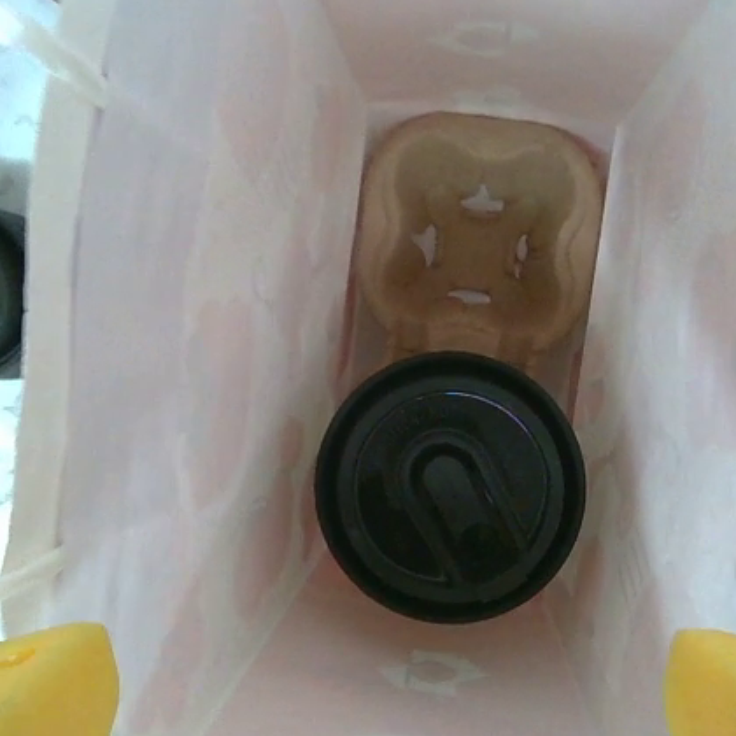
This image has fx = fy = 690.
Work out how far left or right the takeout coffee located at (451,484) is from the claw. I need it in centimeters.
right: 1.9 cm
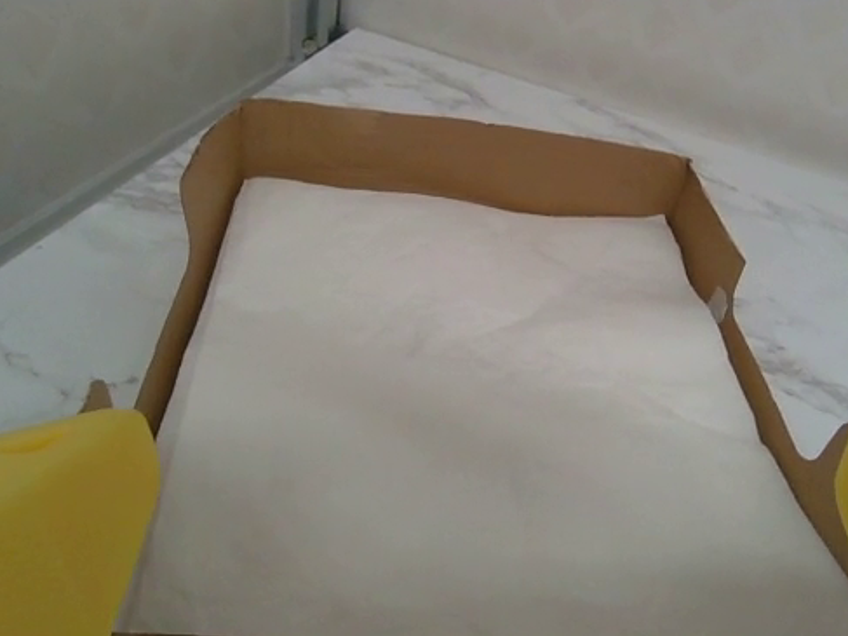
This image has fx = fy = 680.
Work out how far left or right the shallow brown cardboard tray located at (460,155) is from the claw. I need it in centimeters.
left: 1.9 cm
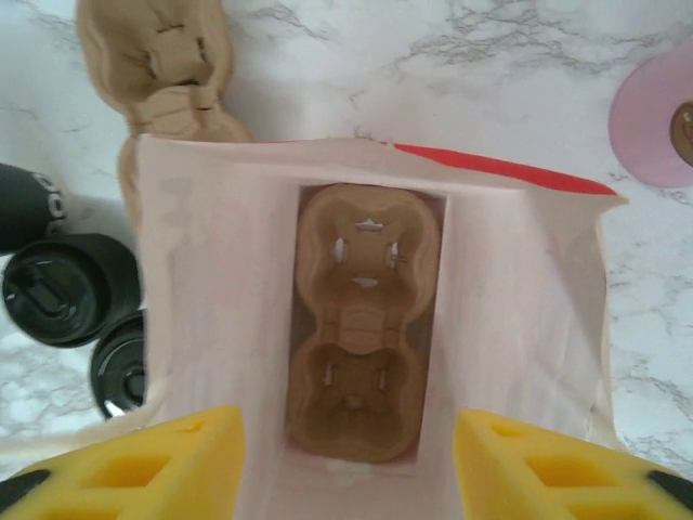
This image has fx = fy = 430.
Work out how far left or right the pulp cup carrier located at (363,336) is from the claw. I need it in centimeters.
right: 1.0 cm
